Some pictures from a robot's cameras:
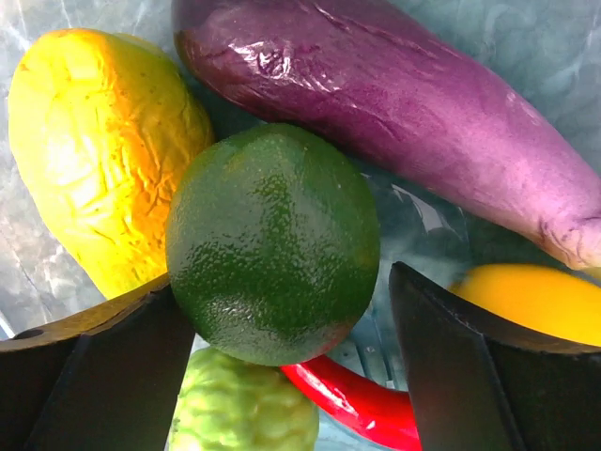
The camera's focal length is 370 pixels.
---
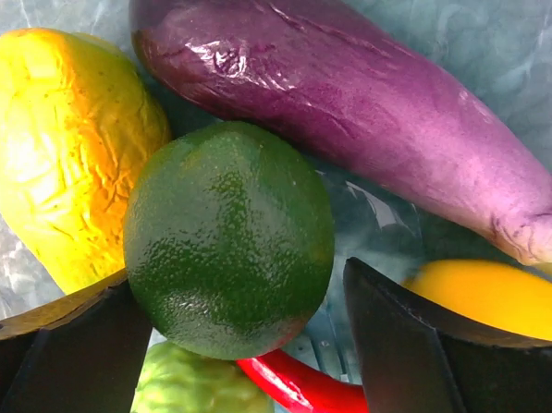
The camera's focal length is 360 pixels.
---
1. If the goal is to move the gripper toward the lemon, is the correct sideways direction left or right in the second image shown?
Right
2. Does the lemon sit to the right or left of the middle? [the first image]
Right
